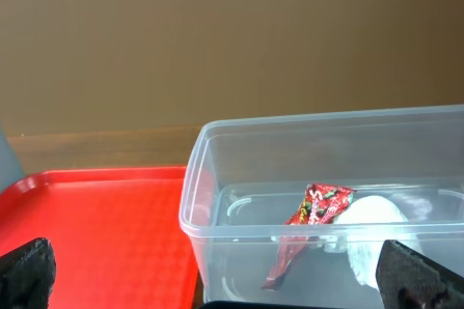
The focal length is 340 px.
Question: Before grasping the red snack wrapper, does the gripper need to go left?
A. No B. Yes
Answer: A. No

Question: Find the depth of the red snack wrapper.
A. 24.3 centimeters B. 34.1 centimeters
Answer: B. 34.1 centimeters

